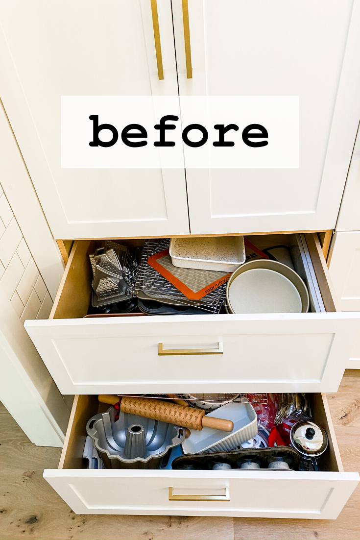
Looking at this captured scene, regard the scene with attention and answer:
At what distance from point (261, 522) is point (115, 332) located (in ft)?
2.33

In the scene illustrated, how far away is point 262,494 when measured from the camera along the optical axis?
0.99 meters

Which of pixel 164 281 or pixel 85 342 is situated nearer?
pixel 85 342

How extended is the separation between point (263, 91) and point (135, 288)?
588 millimetres

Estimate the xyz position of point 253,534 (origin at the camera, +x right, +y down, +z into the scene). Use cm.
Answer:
(20, 72, 115)

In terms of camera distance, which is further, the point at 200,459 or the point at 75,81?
the point at 200,459

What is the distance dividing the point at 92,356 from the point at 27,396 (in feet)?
1.01

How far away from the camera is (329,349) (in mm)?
936

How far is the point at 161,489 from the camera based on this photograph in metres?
0.99

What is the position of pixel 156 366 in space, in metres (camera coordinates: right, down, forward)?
(-0.06, 0.23, 1.02)

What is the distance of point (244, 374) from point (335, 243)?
0.41m

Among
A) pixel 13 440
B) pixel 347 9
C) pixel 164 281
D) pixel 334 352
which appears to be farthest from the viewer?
pixel 13 440

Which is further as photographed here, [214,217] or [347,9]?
[214,217]

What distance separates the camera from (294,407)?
47.7 inches

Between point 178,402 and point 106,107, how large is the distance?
0.81 metres

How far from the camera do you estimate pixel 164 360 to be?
995 mm

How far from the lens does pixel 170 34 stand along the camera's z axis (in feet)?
2.51

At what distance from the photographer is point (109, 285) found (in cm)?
122

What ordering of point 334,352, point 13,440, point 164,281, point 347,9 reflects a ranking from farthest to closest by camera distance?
point 13,440 → point 164,281 → point 334,352 → point 347,9

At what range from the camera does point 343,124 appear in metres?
0.88

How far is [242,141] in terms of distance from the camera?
91cm

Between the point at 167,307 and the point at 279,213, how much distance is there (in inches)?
15.2

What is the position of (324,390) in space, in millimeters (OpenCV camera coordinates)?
(355, 294, 1038)
